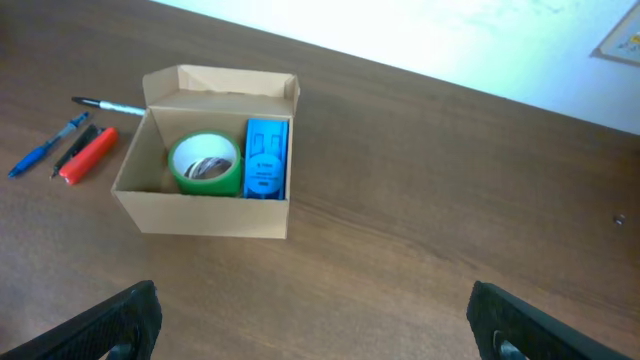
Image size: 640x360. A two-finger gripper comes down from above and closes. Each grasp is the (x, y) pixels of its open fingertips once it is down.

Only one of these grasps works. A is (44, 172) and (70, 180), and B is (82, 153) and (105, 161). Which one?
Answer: B

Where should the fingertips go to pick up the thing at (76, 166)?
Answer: [[78, 148], [108, 170]]

